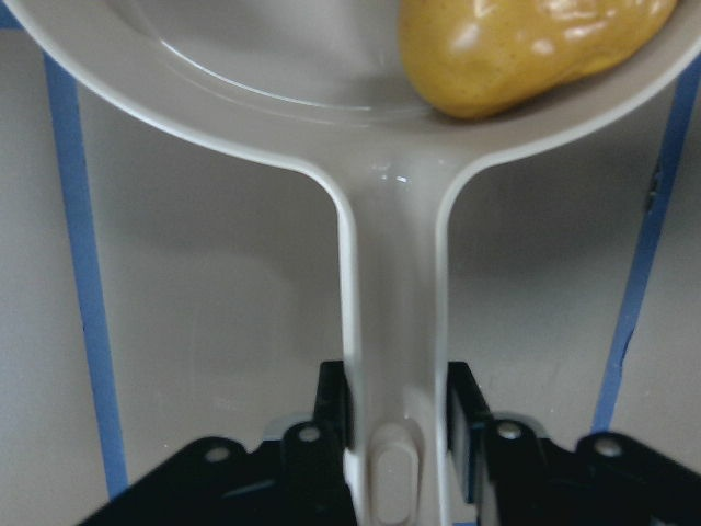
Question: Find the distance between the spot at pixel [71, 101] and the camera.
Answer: 0.186 metres

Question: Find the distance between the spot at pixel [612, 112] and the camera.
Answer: 0.144 metres

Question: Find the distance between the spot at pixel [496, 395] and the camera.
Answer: 0.246 metres

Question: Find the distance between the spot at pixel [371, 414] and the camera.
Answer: 0.154 metres

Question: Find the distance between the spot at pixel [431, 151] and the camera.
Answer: 0.148 metres

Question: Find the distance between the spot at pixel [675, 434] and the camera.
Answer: 0.265 metres

